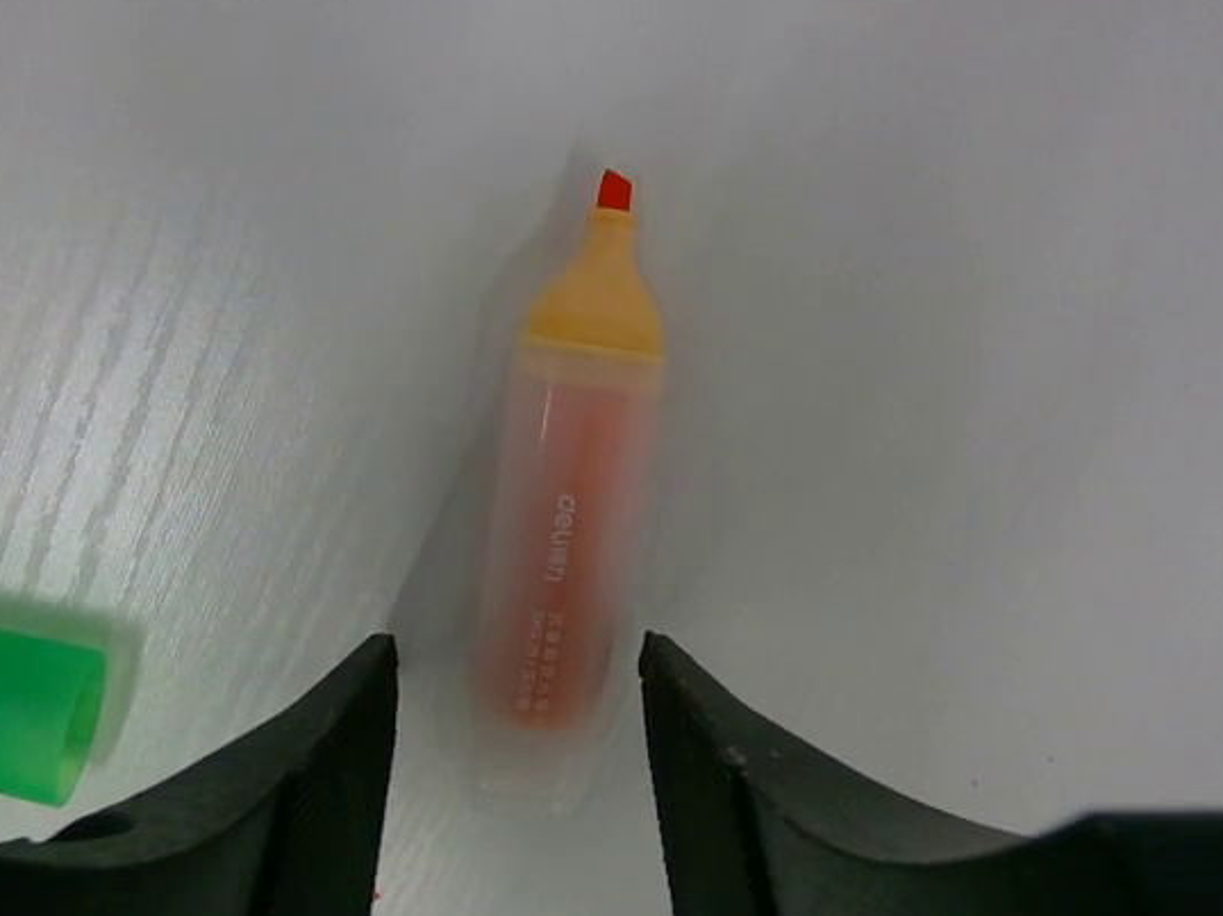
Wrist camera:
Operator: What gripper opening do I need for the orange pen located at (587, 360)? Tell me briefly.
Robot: Somewhere near 0.024 m.
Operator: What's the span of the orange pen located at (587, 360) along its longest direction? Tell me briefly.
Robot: It's 0.090 m long.
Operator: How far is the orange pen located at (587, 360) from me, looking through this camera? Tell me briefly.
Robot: Close to 0.137 m.
